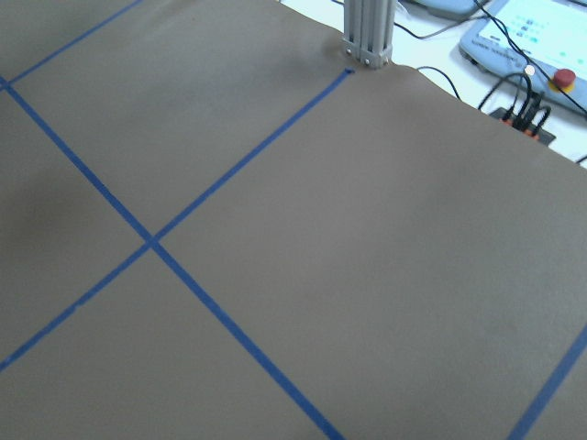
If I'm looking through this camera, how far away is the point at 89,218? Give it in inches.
Roughly 20.3 in

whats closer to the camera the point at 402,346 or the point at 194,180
The point at 402,346

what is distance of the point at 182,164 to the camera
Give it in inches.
Roughly 21.4 in

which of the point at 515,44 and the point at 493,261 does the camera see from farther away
The point at 515,44

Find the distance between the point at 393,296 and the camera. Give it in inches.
Roughly 17.0 in

